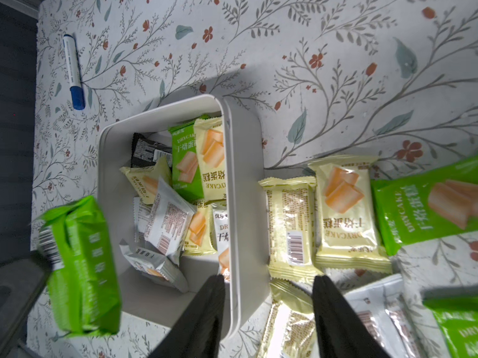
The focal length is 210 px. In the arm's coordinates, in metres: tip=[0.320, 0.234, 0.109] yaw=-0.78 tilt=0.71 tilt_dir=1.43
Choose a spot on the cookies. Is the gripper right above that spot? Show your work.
Cookies: at (343, 209)
Going straight down, the gripper lands at: (319, 241)
Error right in the image ~ 0.019 m
Error up in the image ~ 0.026 m
Image right, in the arm's axes = (cos(yaw), sin(yaw)) = (cos(-0.78), sin(-0.78)) = (0.711, -0.703)
Image up, in the arm's axes = (-sin(yaw), cos(yaw)) = (0.703, 0.711)
Move = error right * image right + error up * image up = 0.019 * (0.711, -0.703) + 0.026 * (0.703, 0.711) = (0.032, 0.005) m
Target = tip + move = (0.320, 0.234) + (0.032, 0.005) = (0.352, 0.239) m
Distance to move = sqrt(0.032**2 + 0.005**2) = 0.032 m
Lined up (within 0.02 m)? 0.032 >= 0.02, so no
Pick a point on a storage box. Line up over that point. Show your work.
Storage box: at (245, 176)
Going straight down, the gripper lands at: (319, 241)
Error right in the image ~ -0.058 m
Error up in the image ~ 0.050 m
Image right, in the arm's axes = (cos(yaw), sin(yaw)) = (cos(-0.78), sin(-0.78)) = (0.711, -0.703)
Image up, in the arm's axes = (-sin(yaw), cos(yaw)) = (0.703, 0.711)
Move = error right * image right + error up * image up = -0.058 * (0.711, -0.703) + 0.050 * (0.703, 0.711) = (-0.006, 0.076) m
Target = tip + move = (0.320, 0.234) + (-0.006, 0.076) = (0.314, 0.310) m
Distance to move = sqrt((-0.006)**2 + 0.076**2) = 0.076 m
Lined up to begin with (within 0.02 m)? 0.076 >= 0.02, so no
